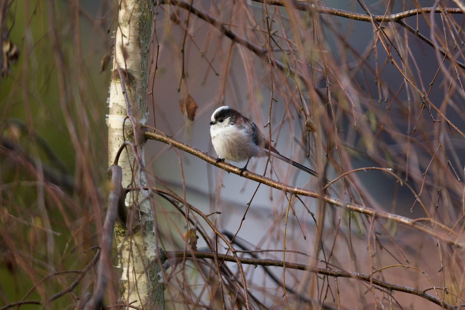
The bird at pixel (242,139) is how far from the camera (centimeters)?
roughly 56.9 cm
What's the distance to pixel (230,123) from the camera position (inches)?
roughly 22.6 in
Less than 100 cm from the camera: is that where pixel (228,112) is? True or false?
true
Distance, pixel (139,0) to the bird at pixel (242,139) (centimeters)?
roughly 18.8 cm
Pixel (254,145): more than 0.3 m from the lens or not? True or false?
true
